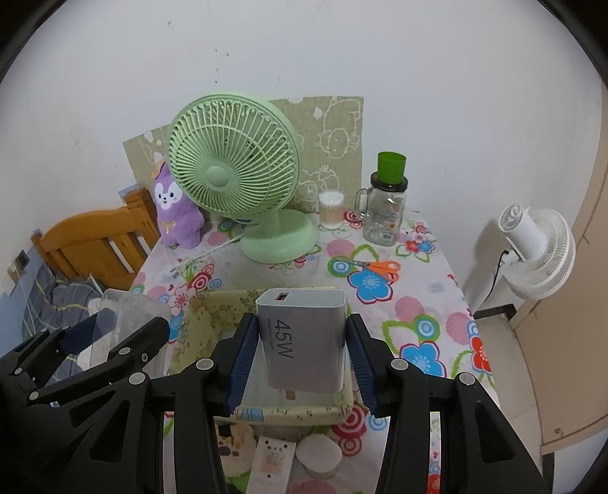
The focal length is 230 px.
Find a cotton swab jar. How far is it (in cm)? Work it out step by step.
Pixel: (330, 199)
Endpoints: (331, 190), (331, 229)
Apparent span = 229 - 190 = 39 px
Physical span ~ 8.8 cm
Depth = focal length * physical span / apparent span = 230 * 8.8 / 39 = 51.9 cm
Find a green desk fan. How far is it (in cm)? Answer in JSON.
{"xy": [233, 148], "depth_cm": 26.0}
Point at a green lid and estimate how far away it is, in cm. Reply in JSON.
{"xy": [391, 163], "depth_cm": 35.3}
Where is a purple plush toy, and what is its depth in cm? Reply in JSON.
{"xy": [180, 217], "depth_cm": 47.7}
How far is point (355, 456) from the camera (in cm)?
20.6
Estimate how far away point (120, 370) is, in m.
0.075
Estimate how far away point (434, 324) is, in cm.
32.8
